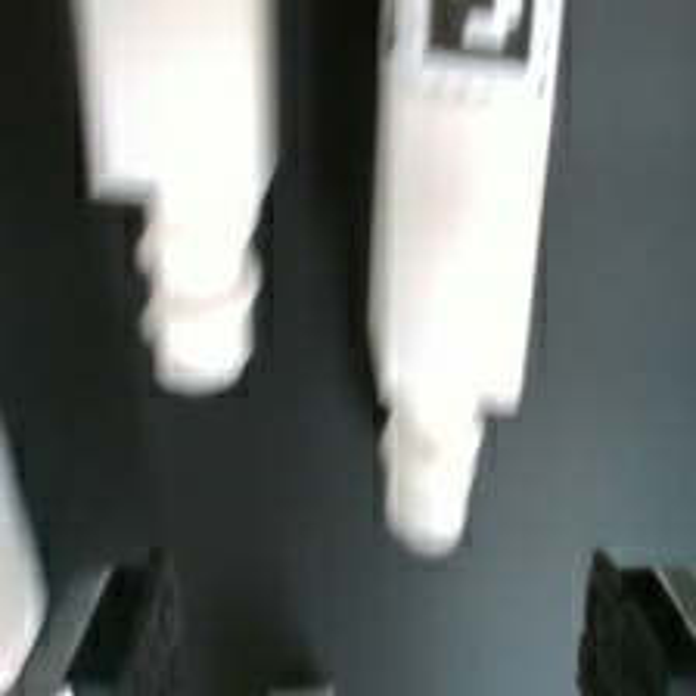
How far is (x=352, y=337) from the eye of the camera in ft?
0.452

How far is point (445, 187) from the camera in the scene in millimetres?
102

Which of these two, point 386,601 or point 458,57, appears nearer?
point 458,57

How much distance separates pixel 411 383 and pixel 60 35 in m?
0.096

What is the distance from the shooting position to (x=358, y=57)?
123 mm

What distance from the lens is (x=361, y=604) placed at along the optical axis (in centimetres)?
15.6

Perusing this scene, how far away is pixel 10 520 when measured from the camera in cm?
13.8

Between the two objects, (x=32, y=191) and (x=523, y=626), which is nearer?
(x=32, y=191)

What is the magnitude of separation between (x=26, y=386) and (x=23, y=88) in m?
0.045

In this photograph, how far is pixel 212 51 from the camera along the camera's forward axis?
9.4cm

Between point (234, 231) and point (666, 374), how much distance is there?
126 mm

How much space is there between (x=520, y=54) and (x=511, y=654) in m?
0.113

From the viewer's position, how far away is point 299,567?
151 millimetres

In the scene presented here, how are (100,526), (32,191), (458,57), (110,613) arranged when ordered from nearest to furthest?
(110,613) < (458,57) < (32,191) < (100,526)

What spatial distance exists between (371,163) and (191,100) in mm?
49

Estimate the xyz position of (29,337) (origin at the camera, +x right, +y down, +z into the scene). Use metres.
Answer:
(-0.087, -0.001, 0.132)

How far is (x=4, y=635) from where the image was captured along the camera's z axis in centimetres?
14.4

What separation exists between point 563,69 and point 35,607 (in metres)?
0.171

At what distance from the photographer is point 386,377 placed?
115mm

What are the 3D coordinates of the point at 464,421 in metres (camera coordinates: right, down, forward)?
(0.027, 0.011, 0.121)

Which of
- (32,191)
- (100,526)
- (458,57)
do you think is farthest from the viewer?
(100,526)

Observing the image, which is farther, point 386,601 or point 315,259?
point 386,601

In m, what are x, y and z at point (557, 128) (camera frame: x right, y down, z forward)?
(0.054, -0.032, 0.129)
